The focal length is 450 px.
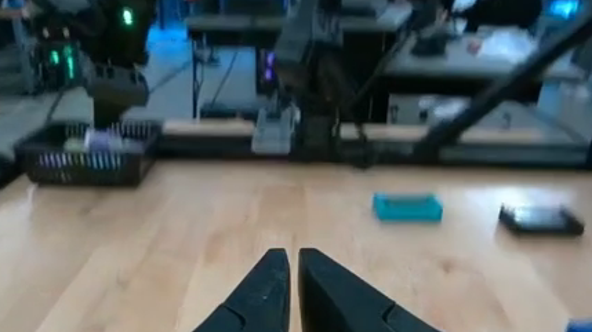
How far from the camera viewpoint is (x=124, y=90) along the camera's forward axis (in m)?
0.404

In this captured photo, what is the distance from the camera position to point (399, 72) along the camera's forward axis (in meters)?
0.902

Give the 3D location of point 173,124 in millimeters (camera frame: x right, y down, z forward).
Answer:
(-188, -63, 669)

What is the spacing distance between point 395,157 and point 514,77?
163mm

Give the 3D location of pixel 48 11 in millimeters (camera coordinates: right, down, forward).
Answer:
(-221, -139, 382)

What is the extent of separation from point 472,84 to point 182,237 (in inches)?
27.32

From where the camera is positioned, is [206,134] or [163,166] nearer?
[163,166]

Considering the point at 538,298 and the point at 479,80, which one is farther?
the point at 479,80

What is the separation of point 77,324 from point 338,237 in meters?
0.233

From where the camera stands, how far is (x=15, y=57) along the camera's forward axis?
3.720m

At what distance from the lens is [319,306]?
0.084 m

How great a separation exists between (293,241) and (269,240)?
0.070 ft

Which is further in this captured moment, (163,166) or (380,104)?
(380,104)

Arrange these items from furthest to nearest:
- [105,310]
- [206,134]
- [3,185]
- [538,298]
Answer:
[206,134]
[3,185]
[538,298]
[105,310]

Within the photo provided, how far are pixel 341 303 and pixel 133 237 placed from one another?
0.363m

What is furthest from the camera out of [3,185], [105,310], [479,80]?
[479,80]

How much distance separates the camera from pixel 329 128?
0.596 meters

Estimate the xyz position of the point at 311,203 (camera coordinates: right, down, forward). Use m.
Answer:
(0.015, 0.040, 0.480)

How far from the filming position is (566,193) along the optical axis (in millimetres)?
532

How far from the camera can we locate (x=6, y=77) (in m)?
3.703

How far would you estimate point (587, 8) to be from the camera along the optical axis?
1.781ft

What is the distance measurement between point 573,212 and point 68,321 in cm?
45.7

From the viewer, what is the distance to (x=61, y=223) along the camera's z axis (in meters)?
0.412
